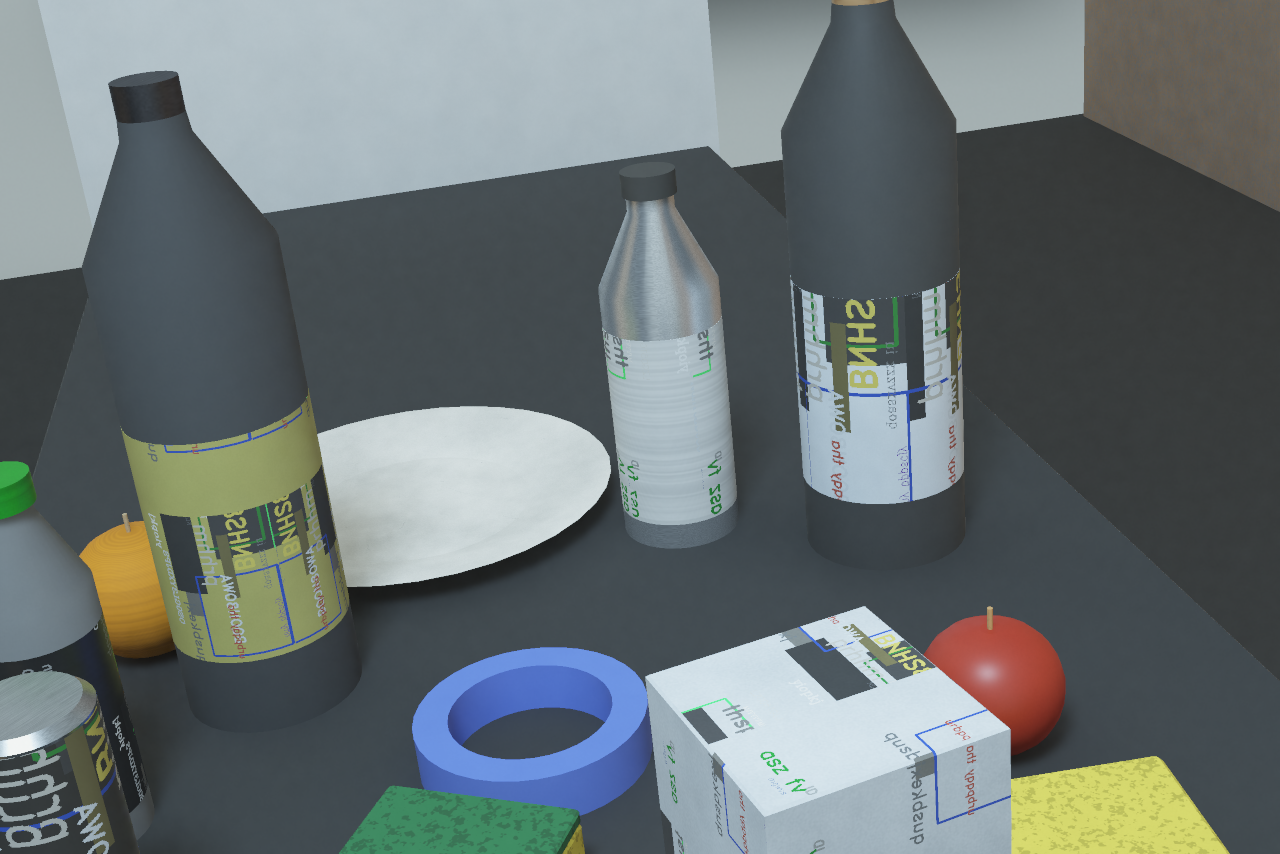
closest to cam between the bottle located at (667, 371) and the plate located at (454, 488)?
The bottle.
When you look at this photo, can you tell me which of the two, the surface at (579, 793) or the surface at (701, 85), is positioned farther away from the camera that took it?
The surface at (701, 85).
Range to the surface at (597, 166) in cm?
172.0 centimetres.
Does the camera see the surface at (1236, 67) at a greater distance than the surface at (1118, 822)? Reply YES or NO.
YES.
